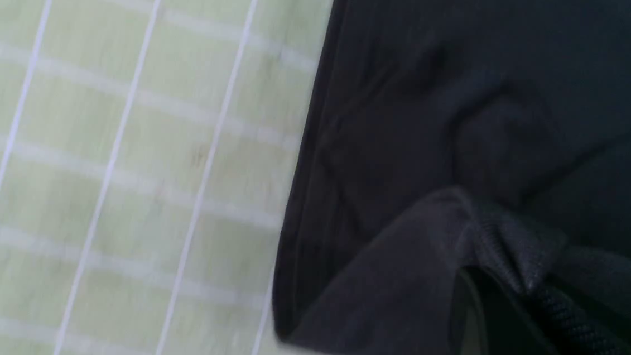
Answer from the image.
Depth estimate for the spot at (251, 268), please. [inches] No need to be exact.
It's roughly 10 inches from the lens.
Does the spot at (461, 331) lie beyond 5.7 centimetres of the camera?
yes
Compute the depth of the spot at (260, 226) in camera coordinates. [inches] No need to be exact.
Somewhere near 10 inches.
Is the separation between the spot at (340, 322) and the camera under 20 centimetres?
no
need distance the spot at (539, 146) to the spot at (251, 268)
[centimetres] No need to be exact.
Somewhere around 17 centimetres.
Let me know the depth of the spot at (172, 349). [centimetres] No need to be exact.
Maybe 25 centimetres.
